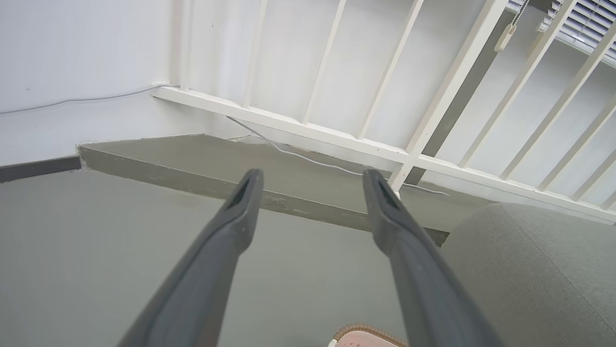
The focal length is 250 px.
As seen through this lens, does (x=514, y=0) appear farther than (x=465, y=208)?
No

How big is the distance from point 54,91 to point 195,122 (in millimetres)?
382

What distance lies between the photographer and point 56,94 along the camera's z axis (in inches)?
22.09

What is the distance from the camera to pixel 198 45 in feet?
2.341

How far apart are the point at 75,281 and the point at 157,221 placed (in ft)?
0.676

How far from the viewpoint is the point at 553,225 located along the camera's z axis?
532 mm

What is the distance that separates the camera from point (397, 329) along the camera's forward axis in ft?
1.954

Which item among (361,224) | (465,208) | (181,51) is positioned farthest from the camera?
(465,208)

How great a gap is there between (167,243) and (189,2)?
1.974ft

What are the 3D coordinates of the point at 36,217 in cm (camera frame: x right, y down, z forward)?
(-62.8, 10.4, 54.2)

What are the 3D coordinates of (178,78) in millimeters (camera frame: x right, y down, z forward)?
(-386, -283, 722)

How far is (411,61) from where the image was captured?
92.2cm

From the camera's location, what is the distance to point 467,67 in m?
0.696

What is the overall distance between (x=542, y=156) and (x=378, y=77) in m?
0.726

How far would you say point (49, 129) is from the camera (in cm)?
59.4

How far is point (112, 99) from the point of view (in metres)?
0.652

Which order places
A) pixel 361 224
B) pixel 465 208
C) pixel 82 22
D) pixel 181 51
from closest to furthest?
pixel 82 22, pixel 181 51, pixel 361 224, pixel 465 208

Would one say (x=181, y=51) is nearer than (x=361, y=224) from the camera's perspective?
Yes

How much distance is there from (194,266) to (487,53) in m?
1.103

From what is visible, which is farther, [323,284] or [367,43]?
[367,43]

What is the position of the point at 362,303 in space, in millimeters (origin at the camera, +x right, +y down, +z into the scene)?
(135, 320, 630)

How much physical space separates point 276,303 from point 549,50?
1168 millimetres

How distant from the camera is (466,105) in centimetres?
93.9
